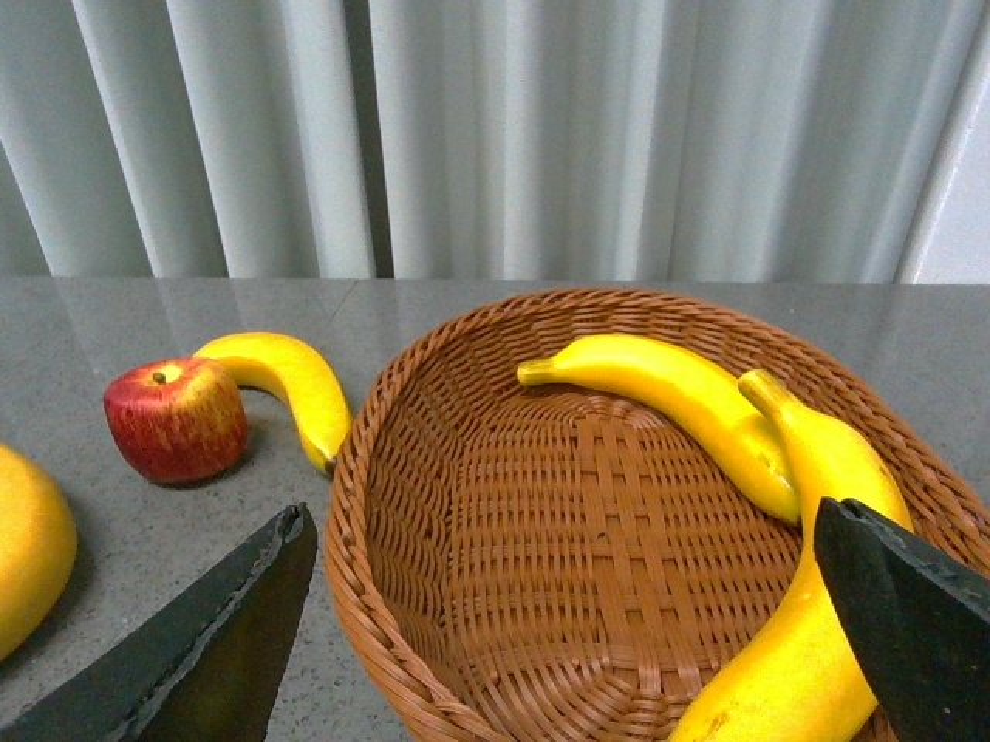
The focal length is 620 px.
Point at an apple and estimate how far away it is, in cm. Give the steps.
Location: (177, 421)
Endpoints: (157, 360), (197, 479)
Size in pixels = √((197 − 157)² + (479 − 360)²) = 126 px
Real size ≈ 7.1 cm
Distance = focal length × real size ÷ size in pixels = 620 × 7.1 ÷ 126 = 34.9 cm
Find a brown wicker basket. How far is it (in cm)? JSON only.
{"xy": [548, 568], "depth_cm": 27.9}
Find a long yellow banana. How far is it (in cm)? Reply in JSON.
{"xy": [792, 687], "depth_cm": 18.2}
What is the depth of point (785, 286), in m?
0.618
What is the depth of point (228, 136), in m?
0.572
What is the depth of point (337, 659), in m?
0.252
